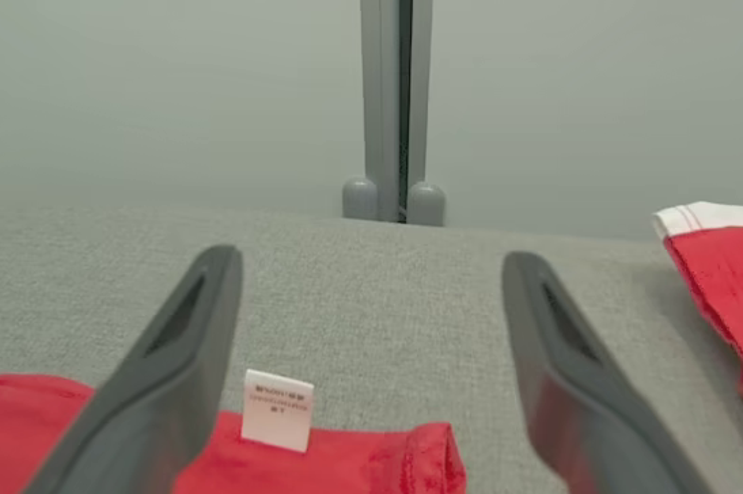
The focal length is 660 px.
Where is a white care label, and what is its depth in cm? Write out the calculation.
Pixel: (279, 396)
Edge pixels: (244, 403), (310, 418)
Size in pixels = sqrt((310 - 244)^2 + (418 - 403)^2) = 68 px
Physical size: about 2.5 cm
Depth = focal length * physical size / size in pixels = 660 * 2.5 / 68 = 24.3 cm
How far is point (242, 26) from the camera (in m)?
0.65
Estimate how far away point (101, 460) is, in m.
0.07
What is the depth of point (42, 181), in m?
0.79
